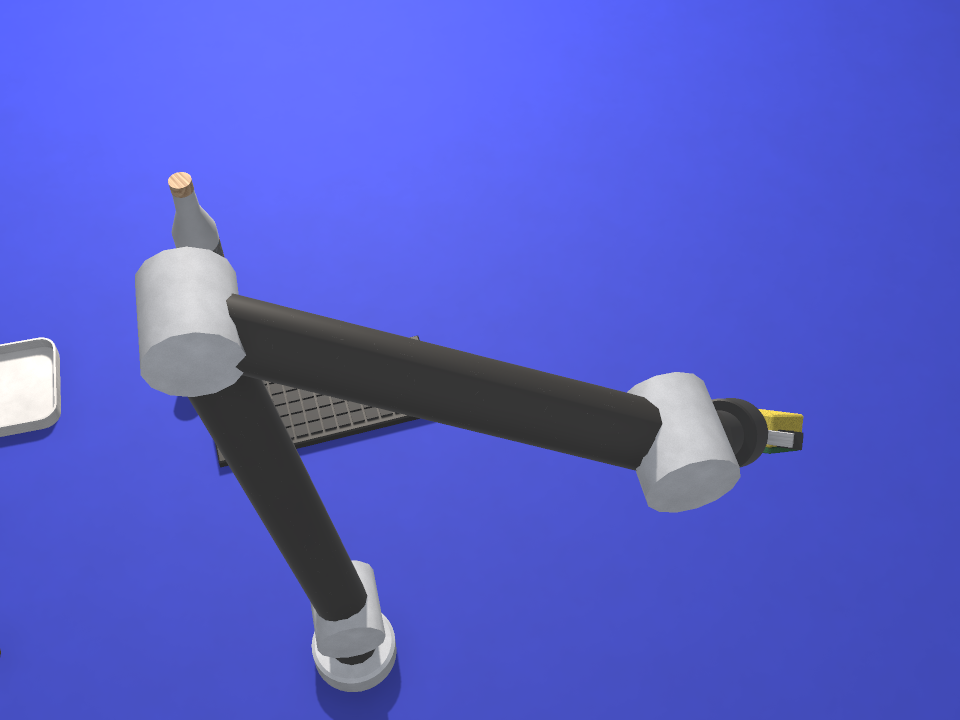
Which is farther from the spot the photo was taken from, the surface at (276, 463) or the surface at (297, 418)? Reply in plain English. The surface at (297, 418) sits farther back.
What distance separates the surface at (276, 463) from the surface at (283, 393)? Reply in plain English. My estimate is 2 feet.
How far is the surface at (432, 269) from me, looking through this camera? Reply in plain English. Roughly 6 feet from the viewpoint.
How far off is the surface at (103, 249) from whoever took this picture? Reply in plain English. Maybe 6 feet.
